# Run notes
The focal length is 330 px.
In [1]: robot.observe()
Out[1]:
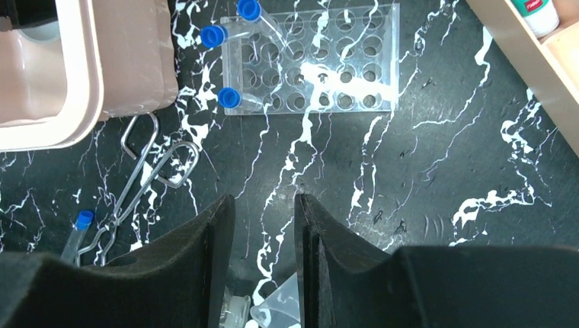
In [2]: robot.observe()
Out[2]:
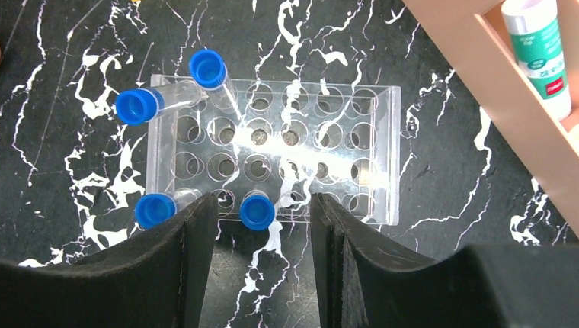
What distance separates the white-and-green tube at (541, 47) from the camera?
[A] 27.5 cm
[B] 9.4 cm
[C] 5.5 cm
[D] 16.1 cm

D

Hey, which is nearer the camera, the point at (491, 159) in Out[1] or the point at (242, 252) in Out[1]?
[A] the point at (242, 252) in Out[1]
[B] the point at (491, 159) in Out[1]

B

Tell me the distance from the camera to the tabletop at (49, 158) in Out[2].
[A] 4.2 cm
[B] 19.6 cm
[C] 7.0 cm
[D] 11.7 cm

B

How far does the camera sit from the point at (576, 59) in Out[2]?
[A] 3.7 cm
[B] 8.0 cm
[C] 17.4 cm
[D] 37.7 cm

C

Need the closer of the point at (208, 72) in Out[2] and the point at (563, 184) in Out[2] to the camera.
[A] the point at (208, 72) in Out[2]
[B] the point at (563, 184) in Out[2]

A

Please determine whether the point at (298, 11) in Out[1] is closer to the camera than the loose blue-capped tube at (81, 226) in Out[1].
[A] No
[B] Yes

B

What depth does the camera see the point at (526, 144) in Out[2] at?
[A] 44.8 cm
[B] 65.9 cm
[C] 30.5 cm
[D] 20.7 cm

D

